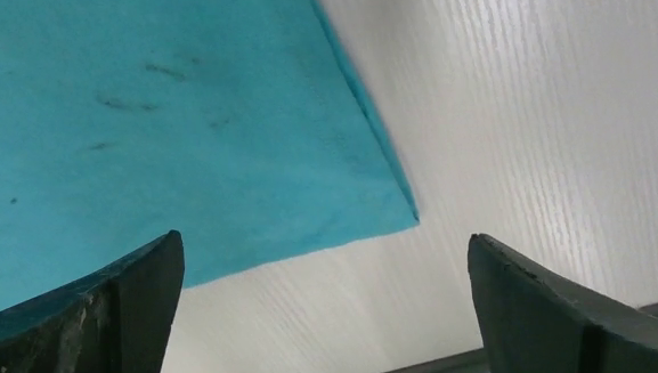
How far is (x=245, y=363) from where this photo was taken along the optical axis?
11.49 inches

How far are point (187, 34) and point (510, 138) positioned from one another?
0.13 m

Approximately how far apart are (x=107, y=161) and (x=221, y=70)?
69mm

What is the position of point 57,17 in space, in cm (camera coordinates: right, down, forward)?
(-9.9, -6.1, 17.8)

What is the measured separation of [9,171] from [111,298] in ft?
0.51

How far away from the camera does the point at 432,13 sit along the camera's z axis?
173mm

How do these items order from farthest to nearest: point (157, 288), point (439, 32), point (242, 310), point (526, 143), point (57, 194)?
1. point (242, 310)
2. point (57, 194)
3. point (526, 143)
4. point (439, 32)
5. point (157, 288)

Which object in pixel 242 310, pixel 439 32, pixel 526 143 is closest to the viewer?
pixel 439 32

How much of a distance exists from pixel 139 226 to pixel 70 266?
0.05 meters

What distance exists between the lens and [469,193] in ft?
0.71

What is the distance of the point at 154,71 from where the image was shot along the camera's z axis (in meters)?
0.19

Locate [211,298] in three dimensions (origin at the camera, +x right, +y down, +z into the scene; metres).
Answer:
(-0.061, 0.058, 0.260)

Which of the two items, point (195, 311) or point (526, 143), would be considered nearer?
point (526, 143)

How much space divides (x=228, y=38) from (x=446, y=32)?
0.261ft

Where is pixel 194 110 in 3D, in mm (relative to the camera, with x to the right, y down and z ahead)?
(-54, -31, 197)

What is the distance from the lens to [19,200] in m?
0.23

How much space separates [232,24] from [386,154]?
0.263ft

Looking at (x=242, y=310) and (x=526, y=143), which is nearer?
(x=526, y=143)

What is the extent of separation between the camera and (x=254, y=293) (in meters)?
0.26

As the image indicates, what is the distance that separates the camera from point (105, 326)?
0.10 m

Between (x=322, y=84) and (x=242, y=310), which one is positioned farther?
(x=242, y=310)

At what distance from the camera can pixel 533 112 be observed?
19.4cm

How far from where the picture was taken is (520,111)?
0.637 feet
